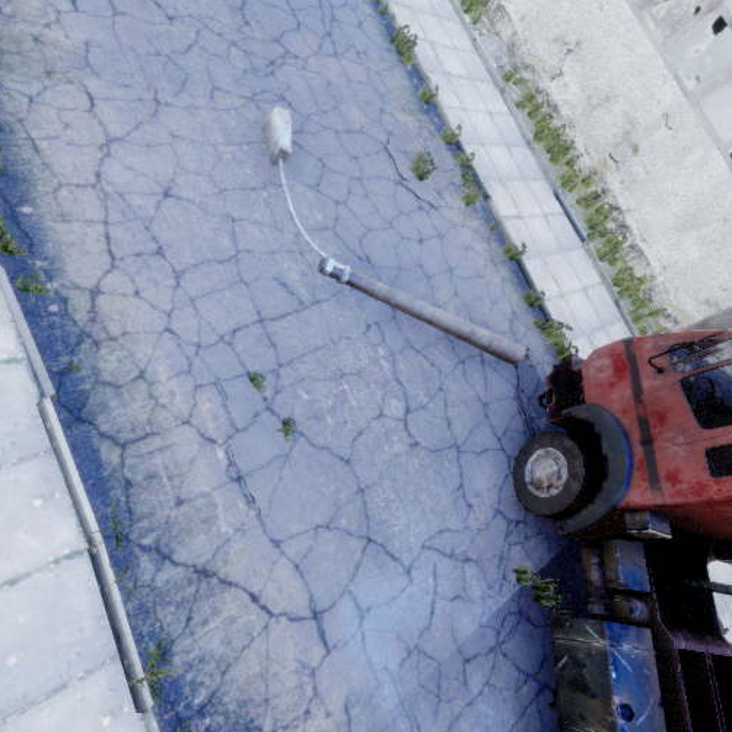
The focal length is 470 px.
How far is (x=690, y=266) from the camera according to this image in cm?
1218

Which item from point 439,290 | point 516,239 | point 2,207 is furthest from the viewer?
point 516,239

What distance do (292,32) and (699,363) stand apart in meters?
8.85

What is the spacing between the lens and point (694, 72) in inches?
646

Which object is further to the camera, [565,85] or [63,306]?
[565,85]

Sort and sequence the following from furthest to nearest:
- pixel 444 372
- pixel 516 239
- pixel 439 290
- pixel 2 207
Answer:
pixel 516 239 → pixel 439 290 → pixel 444 372 → pixel 2 207

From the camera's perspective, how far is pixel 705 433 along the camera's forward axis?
18.2 feet

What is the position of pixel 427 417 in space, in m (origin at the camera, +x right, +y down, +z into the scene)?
(0.92, 0.79, 7.21)

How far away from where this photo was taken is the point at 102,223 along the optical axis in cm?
542

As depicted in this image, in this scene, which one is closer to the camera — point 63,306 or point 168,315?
point 63,306

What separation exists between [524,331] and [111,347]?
7.39 meters

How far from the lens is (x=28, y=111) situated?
5386 millimetres

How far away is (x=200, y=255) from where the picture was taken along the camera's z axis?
6008 mm

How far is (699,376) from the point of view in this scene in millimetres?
6658

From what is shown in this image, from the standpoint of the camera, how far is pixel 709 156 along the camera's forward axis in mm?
11416

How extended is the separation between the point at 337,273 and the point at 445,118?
5.85 m

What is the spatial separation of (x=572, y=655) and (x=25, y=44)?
1018 centimetres

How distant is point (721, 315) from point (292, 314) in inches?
244

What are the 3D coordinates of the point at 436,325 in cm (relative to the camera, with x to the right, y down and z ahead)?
(113, -66, 781)

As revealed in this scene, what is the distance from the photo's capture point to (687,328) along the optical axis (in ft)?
24.8

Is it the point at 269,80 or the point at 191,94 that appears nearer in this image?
the point at 191,94

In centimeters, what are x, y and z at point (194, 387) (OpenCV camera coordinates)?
(-203, 25, 535)

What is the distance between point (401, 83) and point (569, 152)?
218 inches
